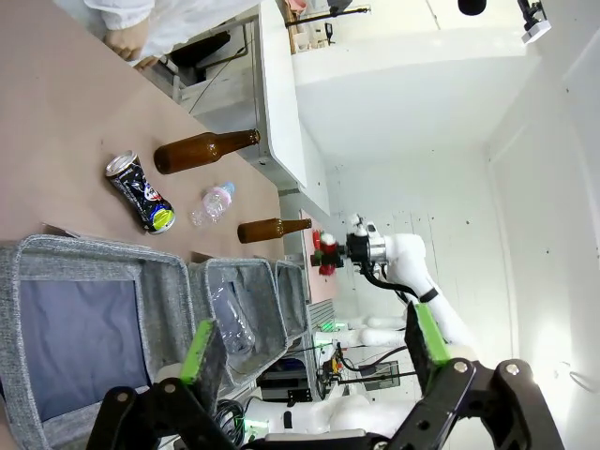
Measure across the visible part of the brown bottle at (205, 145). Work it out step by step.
Physical size ≈ 5.1 cm
Opposite edges: (202, 133), (211, 162)
Size in the image = √((211 − 202)² + (162 − 133)²) = 30 px
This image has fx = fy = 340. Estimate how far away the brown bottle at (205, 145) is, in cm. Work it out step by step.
Distance from the camera = focal length × physical size ÷ size in the image = 340 × 5.1 ÷ 30 = 57.8 cm
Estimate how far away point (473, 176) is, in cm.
333.3
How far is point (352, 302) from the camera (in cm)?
346.0
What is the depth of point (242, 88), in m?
1.99
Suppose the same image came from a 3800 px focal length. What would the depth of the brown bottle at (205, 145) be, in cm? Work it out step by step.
Distance from the camera = focal length × physical size ÷ size in the image = 3800 × 5.1 ÷ 30 = 646.0 cm
